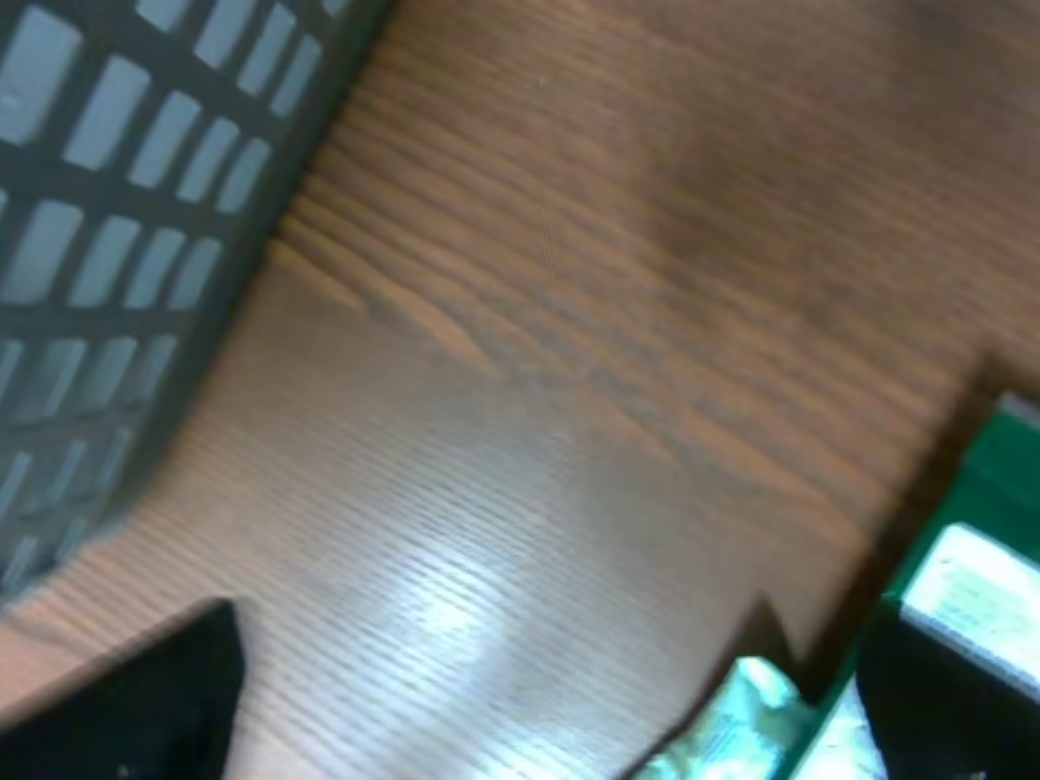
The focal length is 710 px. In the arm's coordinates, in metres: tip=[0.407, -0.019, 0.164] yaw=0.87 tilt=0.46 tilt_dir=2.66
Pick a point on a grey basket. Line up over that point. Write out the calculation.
Grey basket: pixel (85, 133)
Going straight down, the gripper lands at: (591, 476)
Gap right in the picture ≈ -0.109 m
Gap up in the picture ≈ 0.091 m
Picture right, in the arm's axes = (cos(yaw), sin(yaw)) = (cos(0.87), sin(0.87)) = (0.645, 0.764)
Picture up, in the arm's axes = (-sin(yaw), cos(yaw)) = (-0.764, 0.645)
Move = gap right * picture right + gap up * picture up = -0.109 * (0.645, 0.764) + 0.091 * (-0.764, 0.645) = (-0.140, -0.025) m
Goal = tip + move = (0.407, -0.019) + (-0.140, -0.025) = (0.267, -0.044) m
Length of the move = sqrt((-0.140)^2 + (-0.025)^2) = 0.142 m
Already lined up (within 0.02 m)? 0.142 >= 0.02, so no
